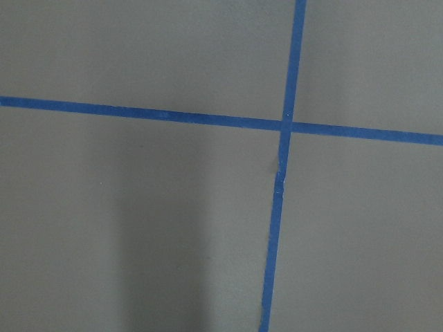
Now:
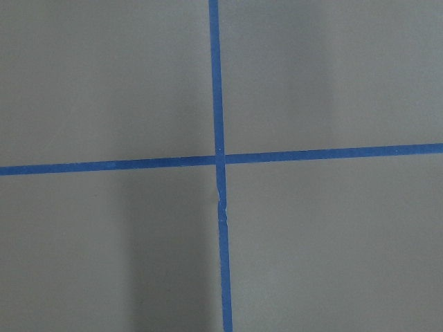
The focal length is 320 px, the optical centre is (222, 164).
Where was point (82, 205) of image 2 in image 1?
[125, 154]
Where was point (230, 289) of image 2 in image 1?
[275, 265]
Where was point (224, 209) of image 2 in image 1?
[282, 181]
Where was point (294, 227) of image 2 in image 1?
[354, 209]
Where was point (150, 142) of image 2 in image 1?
[211, 96]
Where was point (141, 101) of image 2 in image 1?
[207, 47]
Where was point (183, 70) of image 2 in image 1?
[260, 19]
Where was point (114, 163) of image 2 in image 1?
[167, 113]
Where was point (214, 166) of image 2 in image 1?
[278, 132]
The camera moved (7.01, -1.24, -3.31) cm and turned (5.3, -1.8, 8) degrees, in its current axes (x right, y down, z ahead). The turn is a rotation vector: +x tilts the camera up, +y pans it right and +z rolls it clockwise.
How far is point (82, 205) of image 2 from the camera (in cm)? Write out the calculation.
Same point in image 1: (125, 154)
Lens distortion: small
Corrected for the turn = (125, 154) rotated by (-5.3, 1.8, -8) degrees = (137, 196)
Disparity in x = 137 - 82 = 55 px
Pixels from centre = 137 - 222 = -85 px
Depth = (focal length * move right - pixels from centre * move ahead) / disparity = (320 * 7.01 - (-85) * (-3.31)) / 55 = (2243.2 - 281.35) / 55 = 1961.85 / 55 = 35.7 cm
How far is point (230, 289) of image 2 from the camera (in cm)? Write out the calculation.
Same point in image 1: (275, 265)
Lens distortion: small
Corrected for the turn = (275, 265) rotated by (-5.3, 1.8, -8) degrees = (304, 290)
Disparity in x = 304 - 230 = 74 px
Pixels from centre = 304 - 222 = 82 px
Depth = (focal length * move right - pixels from centre * move ahead) / disparity = (320 * 7.01 - 82 * (-3.31)) / 74 = (2243.2 - (-271.42)) / 74 = 2514.62 / 74 = 34.0 cm
